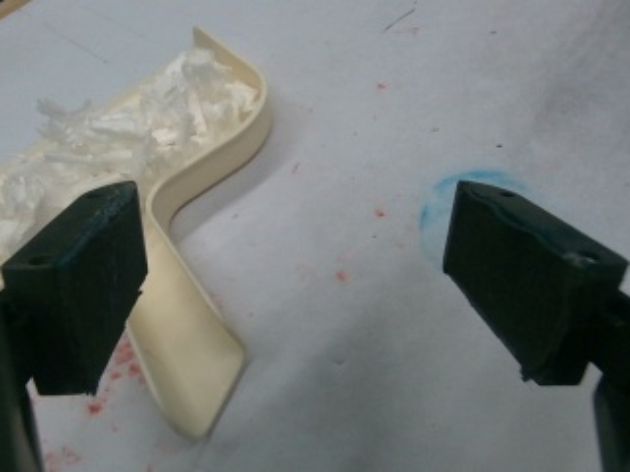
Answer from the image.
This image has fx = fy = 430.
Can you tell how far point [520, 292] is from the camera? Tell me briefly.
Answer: Measured from the camera, point [520, 292] is 8.5 cm away.
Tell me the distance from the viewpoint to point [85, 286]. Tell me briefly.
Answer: The estimated depth of point [85, 286] from the camera is 7.2 cm.
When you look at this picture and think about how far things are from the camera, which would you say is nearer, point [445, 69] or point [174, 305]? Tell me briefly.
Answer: Weighing point [445, 69] against point [174, 305] for camera distance, the nearer is point [174, 305].
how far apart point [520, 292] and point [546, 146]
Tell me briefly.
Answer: As the crow flies, point [520, 292] to point [546, 146] is 10.4 cm.
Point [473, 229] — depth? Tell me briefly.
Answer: Looking through the camera, point [473, 229] is about 9.8 cm away.
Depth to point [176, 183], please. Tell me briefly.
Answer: From the viewpoint of this photo, point [176, 183] is 16.5 cm away.
